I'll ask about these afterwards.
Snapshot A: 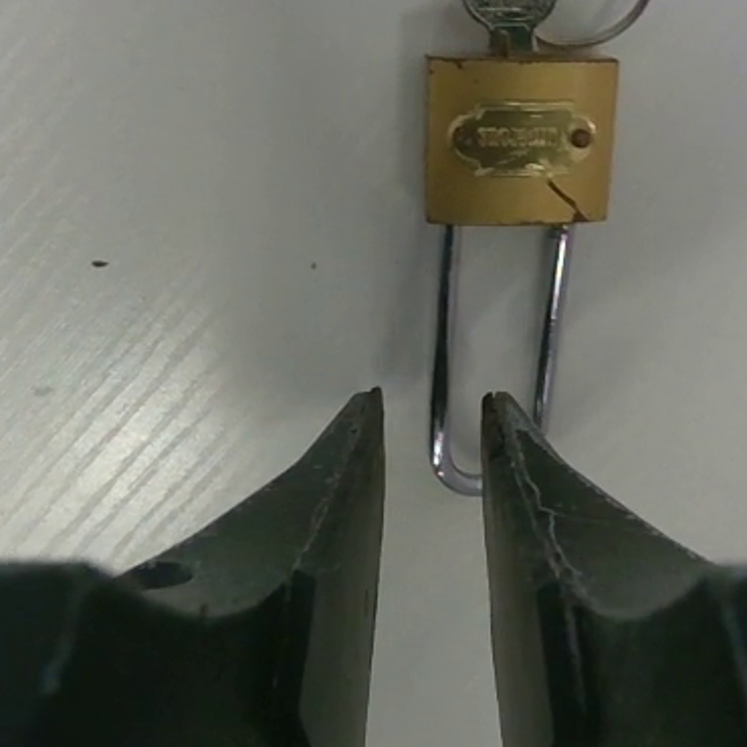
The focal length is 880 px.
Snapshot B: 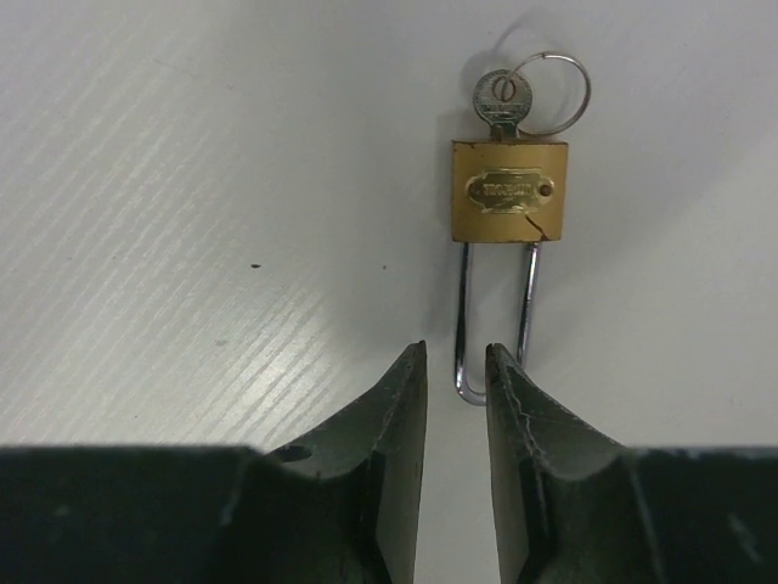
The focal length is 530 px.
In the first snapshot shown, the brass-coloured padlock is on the right.
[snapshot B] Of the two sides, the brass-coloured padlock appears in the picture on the right.
